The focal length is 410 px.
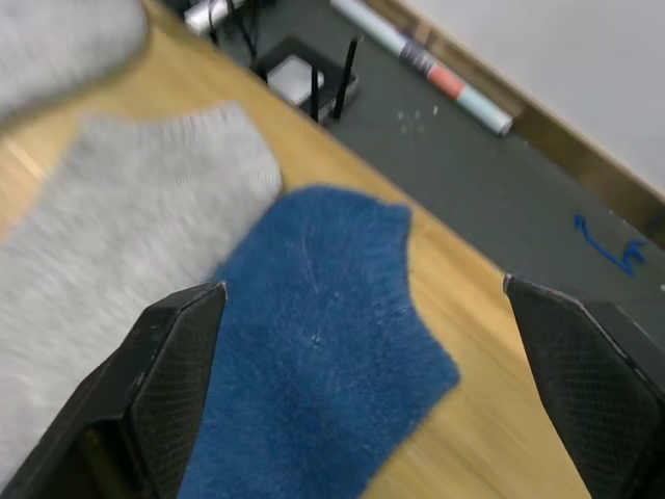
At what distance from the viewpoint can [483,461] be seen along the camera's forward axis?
159 mm

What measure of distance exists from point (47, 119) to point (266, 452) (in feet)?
0.654

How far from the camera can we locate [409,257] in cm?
18.2

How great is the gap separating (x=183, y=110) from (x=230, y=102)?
0.094ft

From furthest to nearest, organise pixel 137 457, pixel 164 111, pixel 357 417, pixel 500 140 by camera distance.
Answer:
1. pixel 500 140
2. pixel 164 111
3. pixel 357 417
4. pixel 137 457

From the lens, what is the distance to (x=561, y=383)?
79 millimetres

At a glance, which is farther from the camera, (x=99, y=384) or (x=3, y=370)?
(x=3, y=370)

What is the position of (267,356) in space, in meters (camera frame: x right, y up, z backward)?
(-0.025, -0.044, -0.160)

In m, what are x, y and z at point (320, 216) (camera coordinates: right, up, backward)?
(-0.005, 0.013, -0.185)

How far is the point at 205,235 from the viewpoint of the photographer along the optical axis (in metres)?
0.186

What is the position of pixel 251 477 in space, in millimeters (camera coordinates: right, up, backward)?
(-28, -82, -142)

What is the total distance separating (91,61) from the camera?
0.721 feet

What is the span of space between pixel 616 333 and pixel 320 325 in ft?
0.363

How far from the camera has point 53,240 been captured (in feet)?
0.592

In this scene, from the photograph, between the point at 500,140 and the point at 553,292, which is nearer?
the point at 553,292

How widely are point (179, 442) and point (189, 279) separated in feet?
0.368

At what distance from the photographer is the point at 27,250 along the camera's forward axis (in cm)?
17.6

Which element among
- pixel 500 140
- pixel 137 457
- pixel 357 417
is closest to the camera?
pixel 137 457

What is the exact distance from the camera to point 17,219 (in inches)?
7.39

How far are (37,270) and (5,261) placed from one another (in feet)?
0.042

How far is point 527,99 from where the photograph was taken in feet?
3.230

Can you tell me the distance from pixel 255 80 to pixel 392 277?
0.454 ft

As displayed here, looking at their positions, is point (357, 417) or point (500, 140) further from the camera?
point (500, 140)
